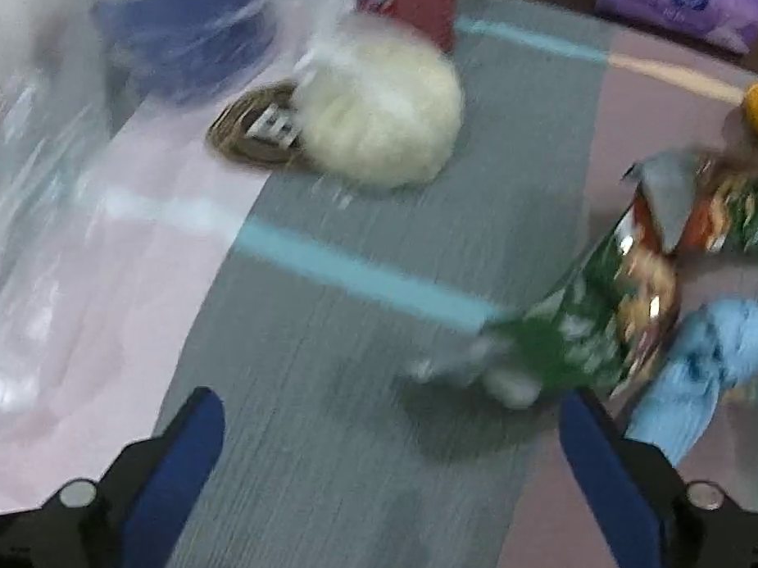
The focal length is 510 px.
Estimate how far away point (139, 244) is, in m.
0.24
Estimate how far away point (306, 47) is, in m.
0.20
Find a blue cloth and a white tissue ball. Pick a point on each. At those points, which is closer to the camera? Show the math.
Blue cloth: pixel (721, 346), depth ≈ 17.2 cm
White tissue ball: pixel (379, 109), depth ≈ 22.1 cm
Comparison: 17.2 < 22.1
Closer: blue cloth
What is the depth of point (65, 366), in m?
0.21
